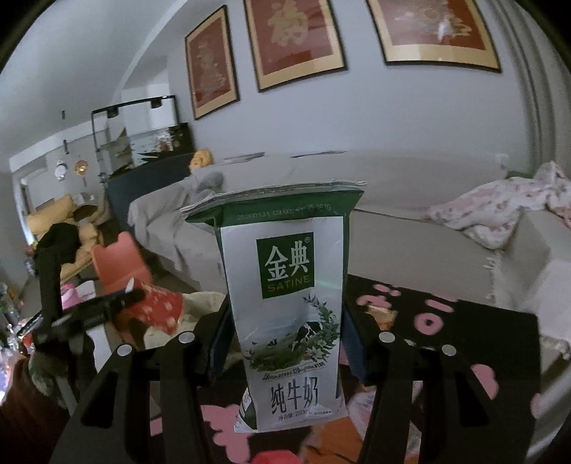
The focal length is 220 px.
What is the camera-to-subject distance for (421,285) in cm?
48.9

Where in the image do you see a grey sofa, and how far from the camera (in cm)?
(410, 250), 64.0 cm

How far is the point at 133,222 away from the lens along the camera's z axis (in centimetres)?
153.5

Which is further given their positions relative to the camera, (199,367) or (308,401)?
(308,401)

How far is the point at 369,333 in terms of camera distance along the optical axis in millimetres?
80

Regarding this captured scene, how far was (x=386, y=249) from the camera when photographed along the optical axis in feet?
2.220

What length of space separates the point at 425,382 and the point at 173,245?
1284mm

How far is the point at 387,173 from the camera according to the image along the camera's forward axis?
2.981 ft

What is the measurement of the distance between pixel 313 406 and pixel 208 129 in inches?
88.74

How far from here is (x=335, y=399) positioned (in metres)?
0.102

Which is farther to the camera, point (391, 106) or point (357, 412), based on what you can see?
point (391, 106)

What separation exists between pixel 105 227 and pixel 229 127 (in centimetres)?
257.9

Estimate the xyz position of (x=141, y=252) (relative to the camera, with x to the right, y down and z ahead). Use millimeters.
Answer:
(-1179, 98, 1527)

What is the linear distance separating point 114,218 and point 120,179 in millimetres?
363

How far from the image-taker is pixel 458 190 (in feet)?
2.349

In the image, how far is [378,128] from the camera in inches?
40.74

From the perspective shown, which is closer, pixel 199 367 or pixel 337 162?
pixel 199 367

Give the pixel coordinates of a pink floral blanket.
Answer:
(500, 207)

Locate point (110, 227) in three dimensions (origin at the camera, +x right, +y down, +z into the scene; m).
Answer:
(-2.719, -0.189, 2.618)
